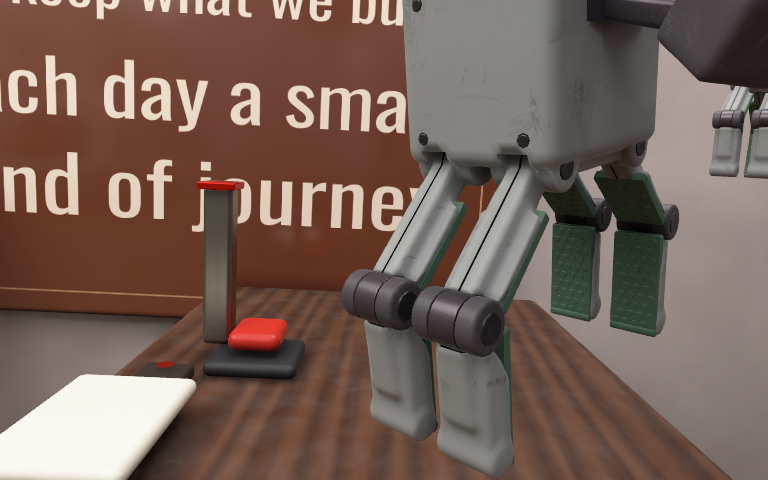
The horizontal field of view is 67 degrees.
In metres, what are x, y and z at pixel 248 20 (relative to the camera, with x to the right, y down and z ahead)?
(-0.273, -0.442, 1.169)

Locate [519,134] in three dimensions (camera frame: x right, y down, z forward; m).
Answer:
(0.039, -0.031, 0.169)

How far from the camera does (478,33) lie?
0.170m

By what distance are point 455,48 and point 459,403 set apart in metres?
0.106

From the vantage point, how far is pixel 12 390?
1347mm

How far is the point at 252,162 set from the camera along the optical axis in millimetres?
1208

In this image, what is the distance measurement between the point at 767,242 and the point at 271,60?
46.20 inches

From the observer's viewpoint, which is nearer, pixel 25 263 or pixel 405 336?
pixel 405 336

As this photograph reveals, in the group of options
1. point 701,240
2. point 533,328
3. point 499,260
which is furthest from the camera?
point 701,240

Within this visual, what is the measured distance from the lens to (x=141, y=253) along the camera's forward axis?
123.1 cm

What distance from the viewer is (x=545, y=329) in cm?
104.1

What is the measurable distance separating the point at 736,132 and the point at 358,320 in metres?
0.677

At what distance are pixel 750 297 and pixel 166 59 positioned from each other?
54.79 inches

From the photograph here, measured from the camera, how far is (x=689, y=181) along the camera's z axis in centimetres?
130.2

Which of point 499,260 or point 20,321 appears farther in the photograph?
point 20,321

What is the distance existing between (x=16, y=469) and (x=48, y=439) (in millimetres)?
44

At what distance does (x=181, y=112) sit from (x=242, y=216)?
245mm

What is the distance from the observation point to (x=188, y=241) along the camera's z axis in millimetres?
1229

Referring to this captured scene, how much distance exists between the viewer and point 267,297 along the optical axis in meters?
1.164

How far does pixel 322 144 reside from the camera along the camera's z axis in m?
1.205

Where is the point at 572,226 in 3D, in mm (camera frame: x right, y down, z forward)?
(88, -6, 271)

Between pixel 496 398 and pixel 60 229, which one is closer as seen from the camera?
pixel 496 398

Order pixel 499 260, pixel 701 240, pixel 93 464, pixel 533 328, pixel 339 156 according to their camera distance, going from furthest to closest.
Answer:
pixel 701 240, pixel 339 156, pixel 533 328, pixel 93 464, pixel 499 260
